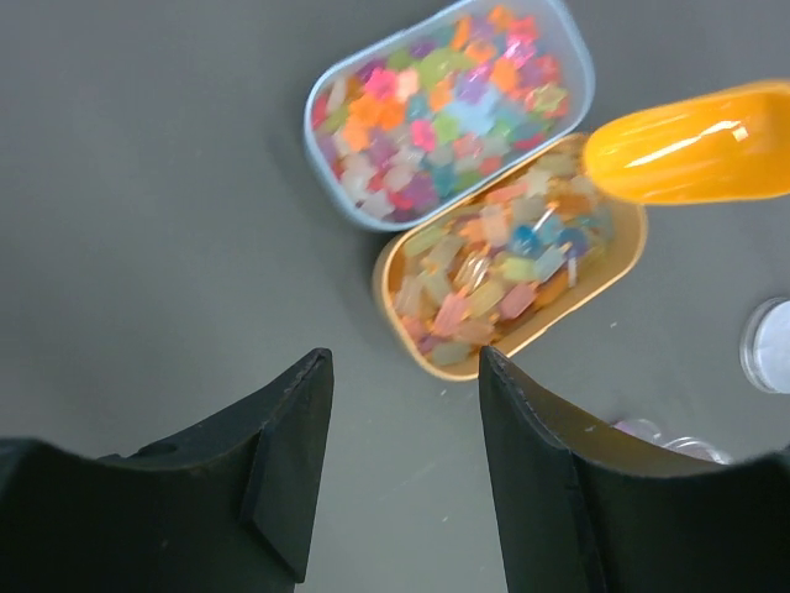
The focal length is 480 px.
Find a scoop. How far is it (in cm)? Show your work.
Pixel: (717, 147)
Endpoints: (685, 101), (691, 203)
Span in pixels = sqrt((691 - 685)**2 + (203 - 101)**2) = 102 px
Physical span ~ 5.5 cm
Distance = focal length * physical span / span in pixels = 480 * 5.5 / 102 = 25.9 cm
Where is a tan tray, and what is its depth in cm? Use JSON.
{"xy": [630, 219], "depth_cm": 33.8}
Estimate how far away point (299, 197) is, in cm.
30.9
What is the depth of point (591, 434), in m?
0.08
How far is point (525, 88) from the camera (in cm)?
32.8
